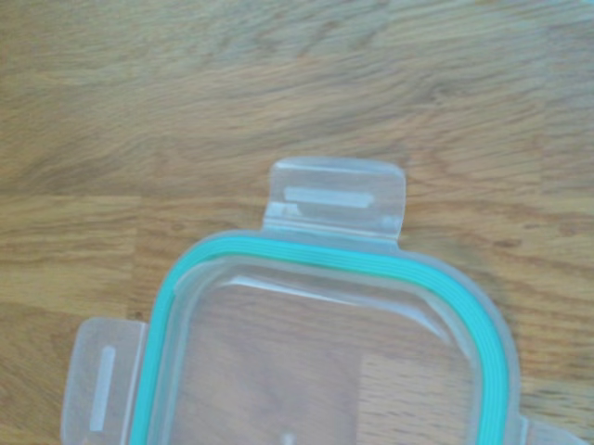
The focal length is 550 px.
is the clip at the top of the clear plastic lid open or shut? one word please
open
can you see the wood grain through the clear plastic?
yes, you can
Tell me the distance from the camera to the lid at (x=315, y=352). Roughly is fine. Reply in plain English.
The estimated depth of the lid at (x=315, y=352) from the camera is 184 mm.
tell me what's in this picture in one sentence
a clear plastic container lid with a teal seal and flip-out clips is lying on a wood-grain surface.
